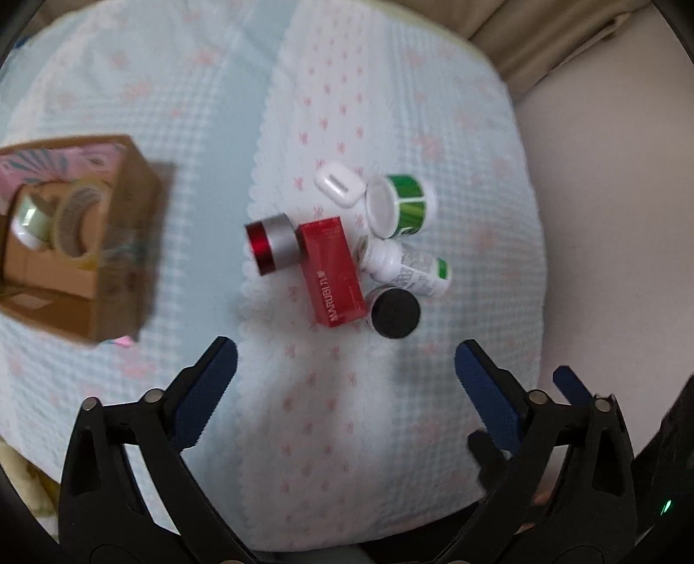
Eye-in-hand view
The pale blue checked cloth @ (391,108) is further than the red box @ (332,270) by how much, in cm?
9.2
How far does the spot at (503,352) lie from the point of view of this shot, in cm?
28.8
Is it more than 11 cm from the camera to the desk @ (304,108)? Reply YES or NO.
YES
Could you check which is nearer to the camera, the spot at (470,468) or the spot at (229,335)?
spot at (229,335)
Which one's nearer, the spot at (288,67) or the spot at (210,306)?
spot at (210,306)
